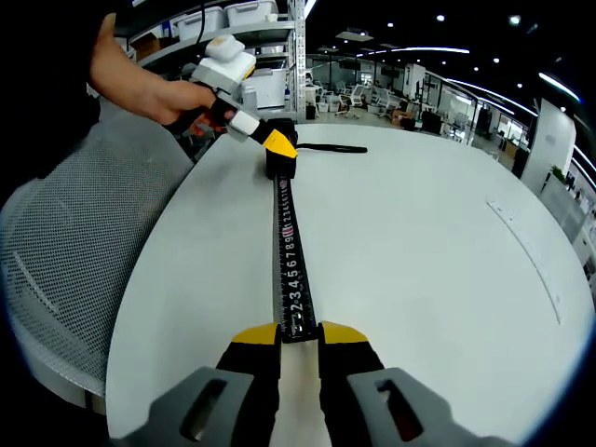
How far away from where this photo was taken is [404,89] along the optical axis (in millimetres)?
3927

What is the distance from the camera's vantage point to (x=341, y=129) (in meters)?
0.516

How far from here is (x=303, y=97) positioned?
88.2 centimetres

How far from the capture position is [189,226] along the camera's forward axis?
22.0cm

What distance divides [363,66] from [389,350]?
6483 mm

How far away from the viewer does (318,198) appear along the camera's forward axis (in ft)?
0.835

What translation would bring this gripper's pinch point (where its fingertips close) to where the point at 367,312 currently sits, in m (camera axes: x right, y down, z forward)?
(0.049, 0.003, 0.017)

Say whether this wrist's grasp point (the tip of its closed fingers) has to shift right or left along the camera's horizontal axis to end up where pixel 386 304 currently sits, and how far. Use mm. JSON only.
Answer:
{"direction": "right", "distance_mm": 67}

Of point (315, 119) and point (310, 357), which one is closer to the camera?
point (310, 357)

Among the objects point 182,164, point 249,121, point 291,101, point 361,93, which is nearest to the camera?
point 249,121

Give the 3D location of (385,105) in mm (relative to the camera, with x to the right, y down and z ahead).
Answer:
(2060, -3066, 3822)

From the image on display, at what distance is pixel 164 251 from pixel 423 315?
0.273 m

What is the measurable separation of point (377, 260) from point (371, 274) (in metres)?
0.018

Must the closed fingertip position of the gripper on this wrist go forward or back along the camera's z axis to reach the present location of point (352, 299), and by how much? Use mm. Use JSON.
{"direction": "forward", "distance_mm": 27}

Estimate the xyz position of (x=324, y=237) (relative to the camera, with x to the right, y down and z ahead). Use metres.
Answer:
(0.025, 0.006, 0.204)

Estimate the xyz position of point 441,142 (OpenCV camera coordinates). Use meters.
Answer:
(0.518, -0.324, 0.539)

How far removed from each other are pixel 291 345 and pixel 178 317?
0.331 feet

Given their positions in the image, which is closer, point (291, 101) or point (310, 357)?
point (310, 357)

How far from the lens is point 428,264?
0.172 meters

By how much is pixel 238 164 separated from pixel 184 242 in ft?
0.661

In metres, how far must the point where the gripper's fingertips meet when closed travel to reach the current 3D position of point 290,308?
0.015

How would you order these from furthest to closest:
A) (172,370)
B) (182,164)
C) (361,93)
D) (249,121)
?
(361,93), (182,164), (249,121), (172,370)

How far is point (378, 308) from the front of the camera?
0.474 ft

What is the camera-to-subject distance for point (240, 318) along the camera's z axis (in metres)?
0.141

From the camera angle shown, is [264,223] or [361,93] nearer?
[264,223]

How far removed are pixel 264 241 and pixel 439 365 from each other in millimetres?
202

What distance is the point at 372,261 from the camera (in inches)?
7.10
